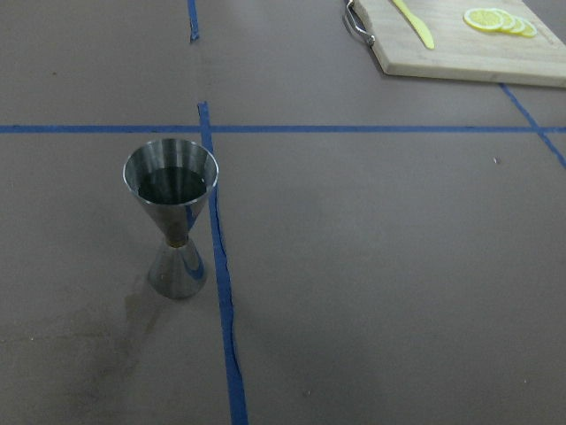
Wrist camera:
In camera coordinates, the point at <220, 148> has a depth of 39 cm.
The camera sees the point at <334, 133> at a depth of 43 cm.
The real-world distance between the point at <13, 274> and the point at <220, 148> is approximately 20 cm.
The depth at the point at <145, 88> is 42 cm.
The camera is separated from the point at <225, 27> by 52 cm.
Measured from the camera, the point at <110, 225> is 32 cm away.
When the point at <64, 59> and the point at <13, 274> are compared by camera distance, the farther is the point at <64, 59>.
The distance of the point at <110, 225> from the point at <145, 88> is about 17 cm.
